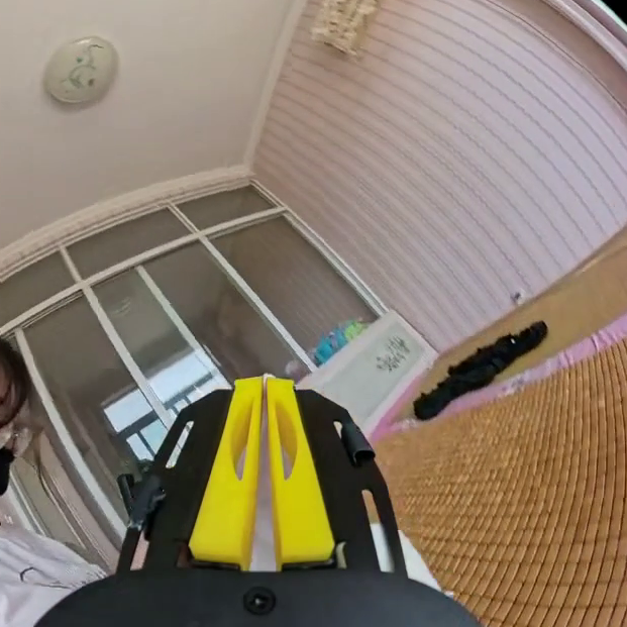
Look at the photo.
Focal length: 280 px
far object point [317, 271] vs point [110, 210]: Point [317, 271]
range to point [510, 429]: 75 cm
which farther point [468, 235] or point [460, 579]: Point [468, 235]
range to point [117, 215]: 190 cm
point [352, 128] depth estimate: 197 cm
